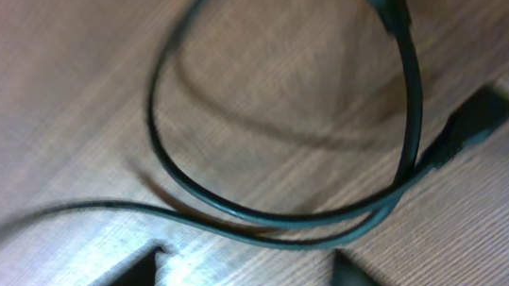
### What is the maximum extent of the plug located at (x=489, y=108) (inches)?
1.8 inches

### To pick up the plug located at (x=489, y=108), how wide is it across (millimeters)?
18 millimeters

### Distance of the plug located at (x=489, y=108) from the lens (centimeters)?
13.8 centimeters

